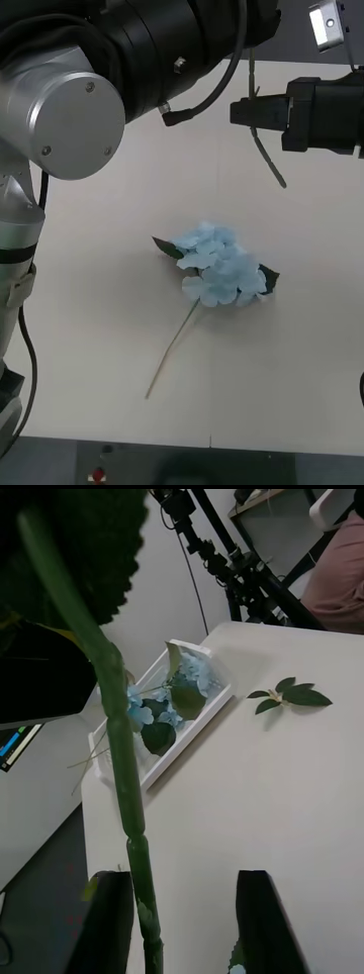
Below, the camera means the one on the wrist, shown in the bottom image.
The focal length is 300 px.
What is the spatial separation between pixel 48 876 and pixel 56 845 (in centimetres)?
29.2

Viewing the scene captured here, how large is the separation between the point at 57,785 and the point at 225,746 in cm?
236.2

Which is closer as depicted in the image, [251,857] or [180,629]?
[251,857]

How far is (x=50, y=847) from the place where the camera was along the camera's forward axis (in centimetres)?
278.4

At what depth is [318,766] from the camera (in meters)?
0.428

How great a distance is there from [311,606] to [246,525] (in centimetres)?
152.1

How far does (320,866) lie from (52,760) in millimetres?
2471

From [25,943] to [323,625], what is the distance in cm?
275.4

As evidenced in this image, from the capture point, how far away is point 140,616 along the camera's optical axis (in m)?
2.241

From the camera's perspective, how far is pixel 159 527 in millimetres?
2038

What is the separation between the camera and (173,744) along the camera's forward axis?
71.2 centimetres

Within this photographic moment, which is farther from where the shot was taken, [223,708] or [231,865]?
[223,708]

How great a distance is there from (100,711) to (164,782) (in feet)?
6.176

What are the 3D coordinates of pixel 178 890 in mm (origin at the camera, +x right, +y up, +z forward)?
(-1, -252, 471)

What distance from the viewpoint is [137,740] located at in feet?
2.776

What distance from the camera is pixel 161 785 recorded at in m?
0.678

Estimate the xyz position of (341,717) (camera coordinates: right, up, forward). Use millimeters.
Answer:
(247, 23, 450)

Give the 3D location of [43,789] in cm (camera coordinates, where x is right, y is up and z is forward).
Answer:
(-117.0, -49.6, 258.2)

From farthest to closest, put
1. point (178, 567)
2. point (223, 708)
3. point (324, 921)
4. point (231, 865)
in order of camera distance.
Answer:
point (178, 567), point (223, 708), point (231, 865), point (324, 921)

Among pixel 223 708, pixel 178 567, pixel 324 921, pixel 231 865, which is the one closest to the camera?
pixel 324 921

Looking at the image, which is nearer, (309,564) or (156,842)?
(156,842)

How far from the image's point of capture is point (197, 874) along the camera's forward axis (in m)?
0.463

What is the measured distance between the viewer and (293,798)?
426 mm
